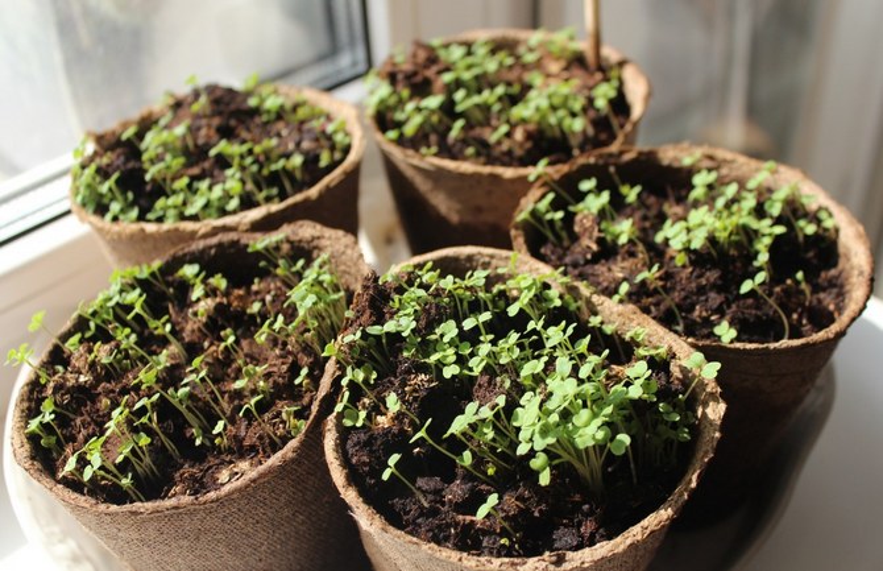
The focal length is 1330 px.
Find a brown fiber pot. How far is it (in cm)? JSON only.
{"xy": [260, 218], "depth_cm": 33.2}
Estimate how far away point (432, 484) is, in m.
0.271
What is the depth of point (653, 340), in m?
0.287
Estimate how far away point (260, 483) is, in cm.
27.4
